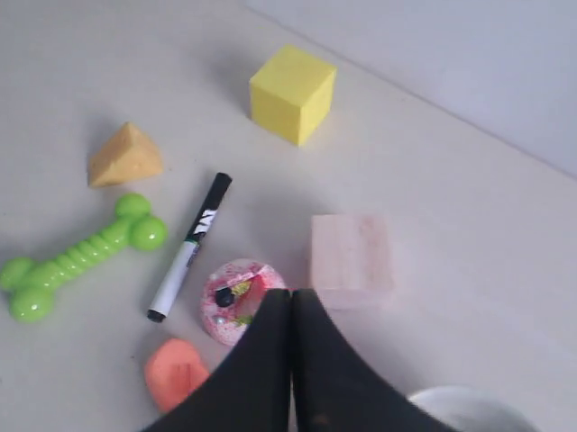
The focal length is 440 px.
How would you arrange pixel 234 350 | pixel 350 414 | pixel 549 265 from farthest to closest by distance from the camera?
pixel 549 265, pixel 234 350, pixel 350 414

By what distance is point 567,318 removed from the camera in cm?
37.2

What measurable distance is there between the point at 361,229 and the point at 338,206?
8.3 cm

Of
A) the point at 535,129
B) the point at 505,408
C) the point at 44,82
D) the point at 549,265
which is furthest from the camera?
the point at 44,82

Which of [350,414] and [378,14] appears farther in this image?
[378,14]

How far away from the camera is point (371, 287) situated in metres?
0.320

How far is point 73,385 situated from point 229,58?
366 millimetres

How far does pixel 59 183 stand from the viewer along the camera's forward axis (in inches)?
17.05

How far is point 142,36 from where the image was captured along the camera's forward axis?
53.4cm

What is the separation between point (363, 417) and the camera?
0.064 metres

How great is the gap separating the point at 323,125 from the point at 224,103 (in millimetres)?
110

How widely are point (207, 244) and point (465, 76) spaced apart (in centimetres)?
29.3

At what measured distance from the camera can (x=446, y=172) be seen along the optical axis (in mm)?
444

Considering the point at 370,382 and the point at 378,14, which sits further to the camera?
the point at 378,14

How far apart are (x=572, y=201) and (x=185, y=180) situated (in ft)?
1.222

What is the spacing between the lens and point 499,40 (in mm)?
385

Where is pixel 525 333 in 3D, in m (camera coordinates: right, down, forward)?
(0.194, 0.110, 0.366)

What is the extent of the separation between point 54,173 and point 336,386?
439 millimetres

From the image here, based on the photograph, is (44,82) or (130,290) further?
(44,82)

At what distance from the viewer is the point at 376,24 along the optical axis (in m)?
0.456

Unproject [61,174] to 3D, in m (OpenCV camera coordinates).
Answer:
(-0.220, -0.024, 0.438)

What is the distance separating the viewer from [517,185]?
437 millimetres

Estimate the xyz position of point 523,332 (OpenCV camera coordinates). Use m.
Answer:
(0.193, 0.109, 0.366)
